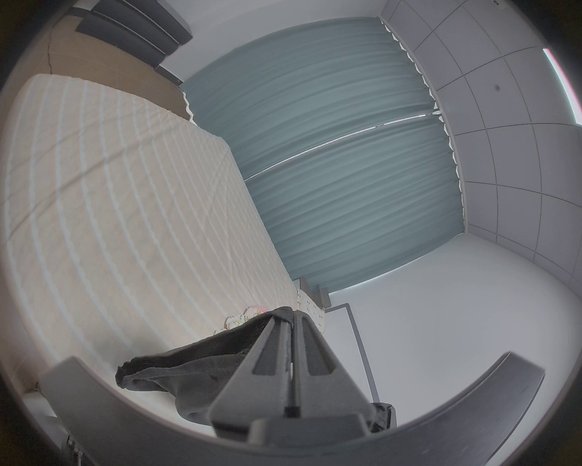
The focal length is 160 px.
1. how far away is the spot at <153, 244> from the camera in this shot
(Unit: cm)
36.4 cm or so.
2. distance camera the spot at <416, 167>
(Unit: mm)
Roughly 1430 mm.
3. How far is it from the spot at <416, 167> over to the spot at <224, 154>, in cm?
About 200.4 cm.
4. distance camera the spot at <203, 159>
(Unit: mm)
The depth is 781 mm.
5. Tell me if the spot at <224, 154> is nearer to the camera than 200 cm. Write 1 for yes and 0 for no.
1
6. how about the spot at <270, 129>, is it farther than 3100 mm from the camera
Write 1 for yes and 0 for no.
0
